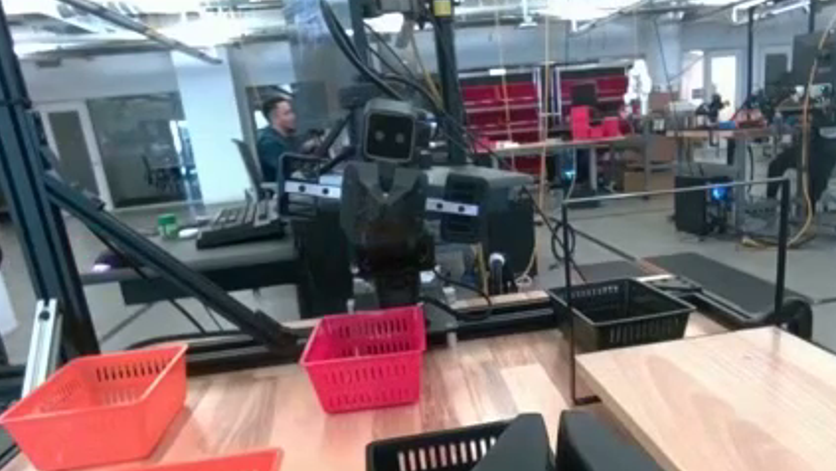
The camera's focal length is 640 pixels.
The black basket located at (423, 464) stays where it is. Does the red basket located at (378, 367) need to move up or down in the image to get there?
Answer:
down
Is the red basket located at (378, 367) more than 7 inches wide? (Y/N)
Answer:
N
